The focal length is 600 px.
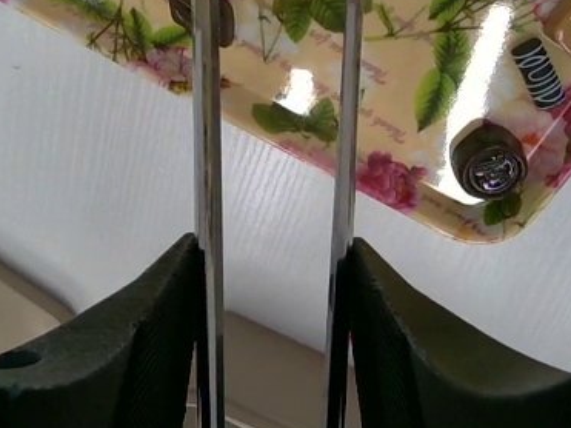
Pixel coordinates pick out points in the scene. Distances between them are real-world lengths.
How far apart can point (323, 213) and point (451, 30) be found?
0.305 feet

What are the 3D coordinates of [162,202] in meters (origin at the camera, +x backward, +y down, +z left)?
(-0.270, -0.005, 0.055)

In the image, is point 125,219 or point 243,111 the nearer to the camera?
point 243,111

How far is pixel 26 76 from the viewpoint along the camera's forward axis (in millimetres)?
249

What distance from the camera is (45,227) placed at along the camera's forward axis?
283 mm

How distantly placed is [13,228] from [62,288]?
3.8cm

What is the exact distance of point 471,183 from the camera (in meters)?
0.236

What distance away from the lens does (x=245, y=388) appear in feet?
0.850

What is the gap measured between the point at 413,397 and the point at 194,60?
18.9 centimetres

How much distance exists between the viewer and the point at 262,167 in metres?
0.258

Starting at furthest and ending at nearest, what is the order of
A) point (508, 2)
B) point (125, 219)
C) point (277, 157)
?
1. point (125, 219)
2. point (277, 157)
3. point (508, 2)

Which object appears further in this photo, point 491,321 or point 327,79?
point 491,321

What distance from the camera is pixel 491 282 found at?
0.273 meters

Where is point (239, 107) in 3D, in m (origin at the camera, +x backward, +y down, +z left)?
(-0.235, -0.042, 0.018)

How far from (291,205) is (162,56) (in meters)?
0.084

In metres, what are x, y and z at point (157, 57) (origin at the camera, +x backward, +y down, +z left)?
(-0.231, -0.061, 0.050)

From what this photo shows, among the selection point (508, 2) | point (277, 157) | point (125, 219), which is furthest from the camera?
point (125, 219)

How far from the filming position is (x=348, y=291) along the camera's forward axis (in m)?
0.127

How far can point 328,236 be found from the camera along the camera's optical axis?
0.270m

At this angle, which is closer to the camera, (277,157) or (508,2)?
(508,2)

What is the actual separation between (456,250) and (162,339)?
0.653ft

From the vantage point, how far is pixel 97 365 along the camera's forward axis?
70 mm

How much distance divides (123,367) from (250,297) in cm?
21.8
